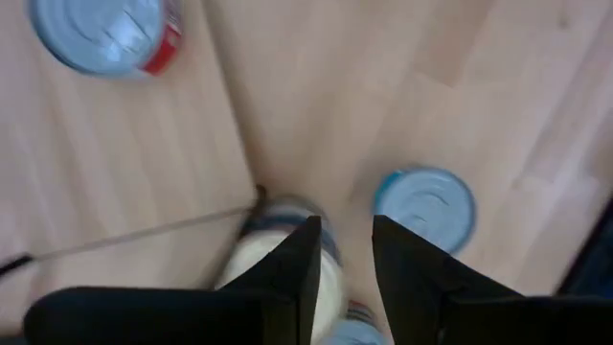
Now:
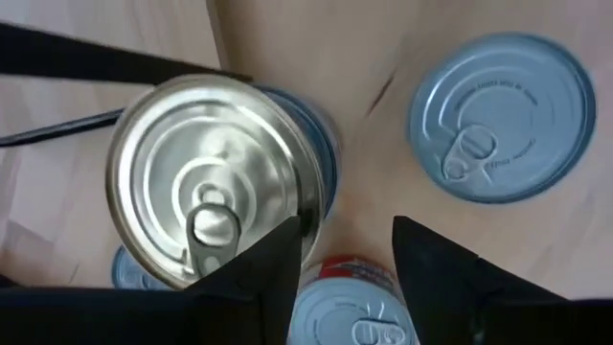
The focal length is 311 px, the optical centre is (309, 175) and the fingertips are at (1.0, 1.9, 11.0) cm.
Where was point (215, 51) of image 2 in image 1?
[248, 178]
